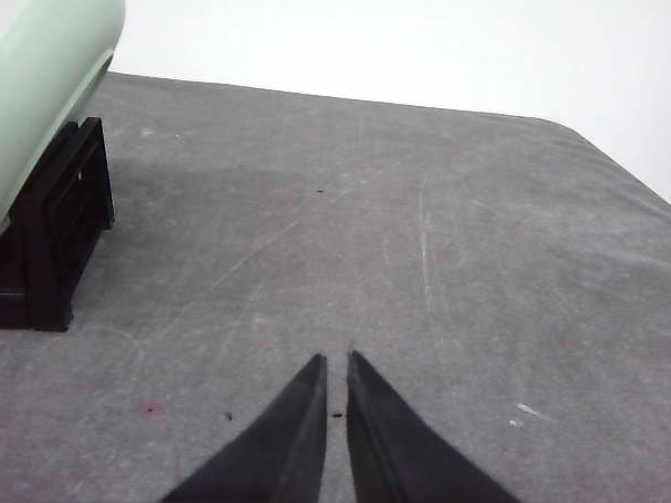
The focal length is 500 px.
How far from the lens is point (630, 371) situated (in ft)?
1.007

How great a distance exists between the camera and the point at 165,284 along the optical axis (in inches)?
12.47

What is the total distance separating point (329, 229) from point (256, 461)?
0.327 metres

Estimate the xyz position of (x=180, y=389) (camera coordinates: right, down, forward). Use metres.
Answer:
(-0.077, 0.069, 0.252)

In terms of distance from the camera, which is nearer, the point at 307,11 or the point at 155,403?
the point at 155,403

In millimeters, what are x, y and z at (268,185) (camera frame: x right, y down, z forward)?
(-60, -59, 449)

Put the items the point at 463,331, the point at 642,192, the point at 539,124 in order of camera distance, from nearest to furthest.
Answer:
1. the point at 463,331
2. the point at 642,192
3. the point at 539,124

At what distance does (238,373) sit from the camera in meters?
0.266

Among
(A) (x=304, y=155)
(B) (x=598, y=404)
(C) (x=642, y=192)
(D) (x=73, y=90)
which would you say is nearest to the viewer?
(D) (x=73, y=90)

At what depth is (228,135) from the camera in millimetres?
531

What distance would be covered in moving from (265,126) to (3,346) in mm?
374

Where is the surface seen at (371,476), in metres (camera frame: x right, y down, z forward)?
(0.006, 0.037, 0.084)

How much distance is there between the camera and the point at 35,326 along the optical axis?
0.270 meters

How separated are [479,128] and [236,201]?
1.283 feet

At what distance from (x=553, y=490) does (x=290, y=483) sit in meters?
0.208

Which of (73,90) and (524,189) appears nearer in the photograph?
(73,90)

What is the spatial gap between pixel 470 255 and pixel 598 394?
139mm

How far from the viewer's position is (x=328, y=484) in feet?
0.726

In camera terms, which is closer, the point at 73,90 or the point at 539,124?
the point at 73,90

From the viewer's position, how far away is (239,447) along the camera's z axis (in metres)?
0.080

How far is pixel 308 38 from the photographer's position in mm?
645

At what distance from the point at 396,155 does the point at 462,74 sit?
0.692 ft

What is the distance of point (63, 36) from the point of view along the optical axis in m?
0.206
